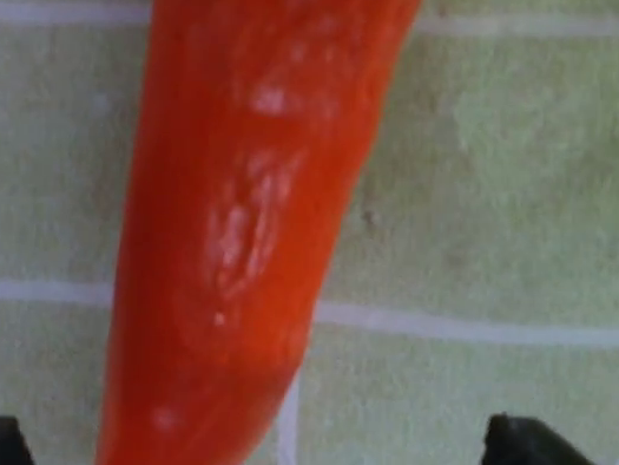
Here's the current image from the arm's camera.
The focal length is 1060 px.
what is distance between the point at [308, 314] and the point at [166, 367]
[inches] 0.7 inches
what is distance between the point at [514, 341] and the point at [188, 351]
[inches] 1.9 inches
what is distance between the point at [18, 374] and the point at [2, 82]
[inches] 1.7 inches
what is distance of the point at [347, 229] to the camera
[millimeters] 138 millimeters
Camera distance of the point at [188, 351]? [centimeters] 11.6 centimeters
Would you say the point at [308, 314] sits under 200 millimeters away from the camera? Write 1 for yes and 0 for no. 1
